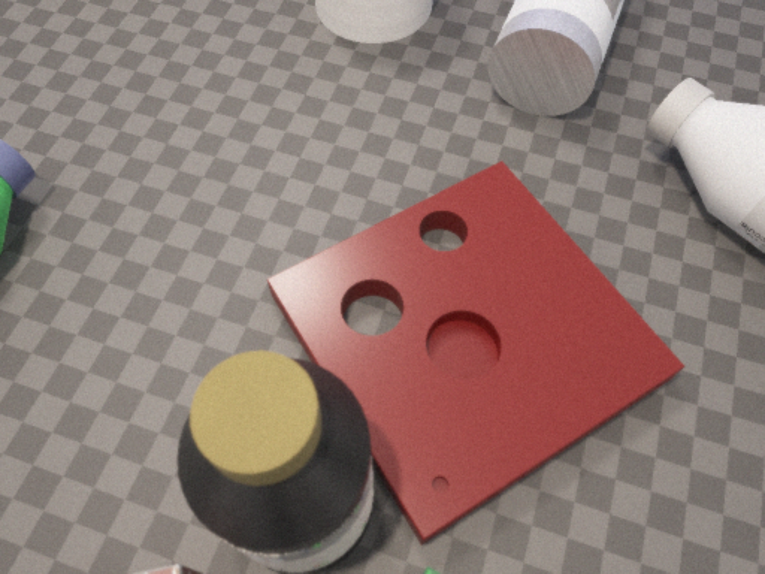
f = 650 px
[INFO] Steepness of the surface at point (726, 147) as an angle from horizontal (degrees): 54 deg
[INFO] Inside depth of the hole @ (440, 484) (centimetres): 0.3 centimeters
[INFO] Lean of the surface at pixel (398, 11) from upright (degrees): 0 deg
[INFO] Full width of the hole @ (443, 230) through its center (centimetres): 2.2 centimeters
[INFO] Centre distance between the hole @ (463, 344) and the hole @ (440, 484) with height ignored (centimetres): 5.7 centimeters
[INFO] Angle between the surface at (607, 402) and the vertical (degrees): 90 deg
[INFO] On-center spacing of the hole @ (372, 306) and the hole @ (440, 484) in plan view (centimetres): 7.7 centimeters
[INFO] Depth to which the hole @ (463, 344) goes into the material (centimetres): 1.0 centimeters
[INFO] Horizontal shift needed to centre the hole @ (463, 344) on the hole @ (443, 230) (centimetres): 5.6 centimeters
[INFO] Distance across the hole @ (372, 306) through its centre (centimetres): 2.7 centimeters
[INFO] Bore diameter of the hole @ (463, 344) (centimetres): 3.1 centimeters
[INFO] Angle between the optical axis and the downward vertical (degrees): 29 deg
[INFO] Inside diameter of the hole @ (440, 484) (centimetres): 0.6 centimeters
